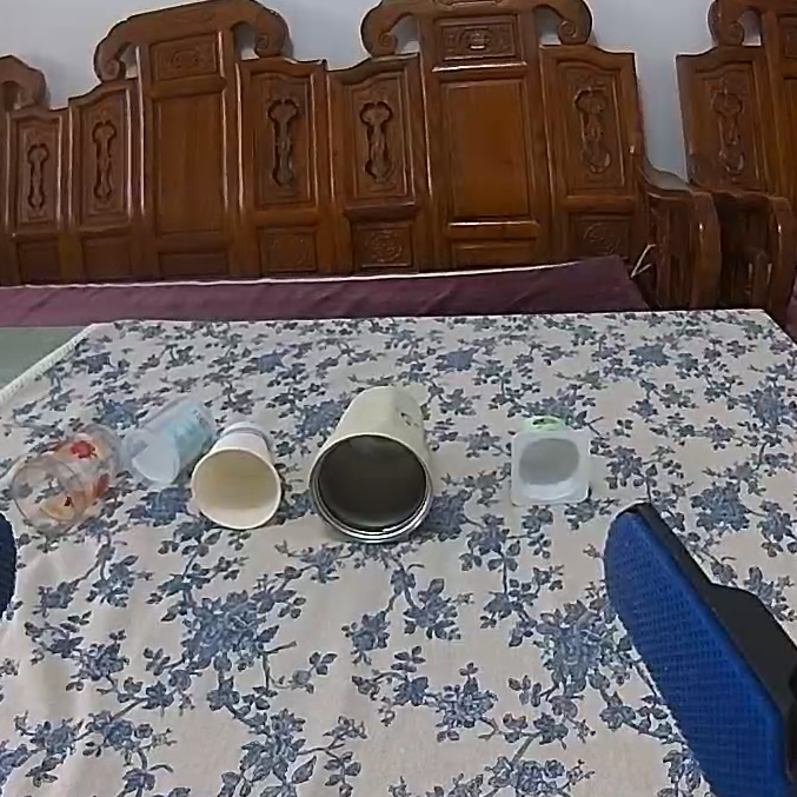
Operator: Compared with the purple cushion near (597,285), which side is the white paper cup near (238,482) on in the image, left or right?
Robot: left
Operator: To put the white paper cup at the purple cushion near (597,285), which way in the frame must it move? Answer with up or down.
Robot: up
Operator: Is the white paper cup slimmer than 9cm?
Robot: Yes.
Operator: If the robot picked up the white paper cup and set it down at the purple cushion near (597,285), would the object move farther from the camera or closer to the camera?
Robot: farther
